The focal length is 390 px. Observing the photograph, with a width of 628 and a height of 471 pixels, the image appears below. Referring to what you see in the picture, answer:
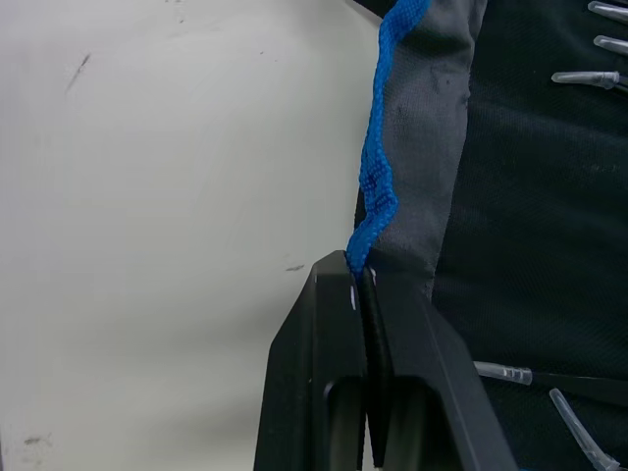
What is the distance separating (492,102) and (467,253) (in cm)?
5.8

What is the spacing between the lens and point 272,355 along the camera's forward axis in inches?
2.59

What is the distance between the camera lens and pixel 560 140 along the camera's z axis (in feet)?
0.438

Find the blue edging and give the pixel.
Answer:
(376, 186)

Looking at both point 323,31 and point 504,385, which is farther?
point 323,31

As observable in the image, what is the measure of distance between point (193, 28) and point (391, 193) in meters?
0.112

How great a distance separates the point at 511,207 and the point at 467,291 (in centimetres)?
3.3

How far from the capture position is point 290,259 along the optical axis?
0.400 ft

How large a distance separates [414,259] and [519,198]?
4.6 centimetres

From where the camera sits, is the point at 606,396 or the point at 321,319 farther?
the point at 606,396

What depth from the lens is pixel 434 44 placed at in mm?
130

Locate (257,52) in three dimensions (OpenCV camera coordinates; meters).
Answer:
(-0.021, -0.070, 0.147)

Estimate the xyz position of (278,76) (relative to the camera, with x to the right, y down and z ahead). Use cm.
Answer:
(-1.3, -5.9, 14.4)

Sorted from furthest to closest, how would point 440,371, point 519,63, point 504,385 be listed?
point 519,63, point 504,385, point 440,371

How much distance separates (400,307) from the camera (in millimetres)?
70

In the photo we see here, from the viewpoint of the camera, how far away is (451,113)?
130 millimetres

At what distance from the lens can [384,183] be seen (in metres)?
0.094

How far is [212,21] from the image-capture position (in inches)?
5.95
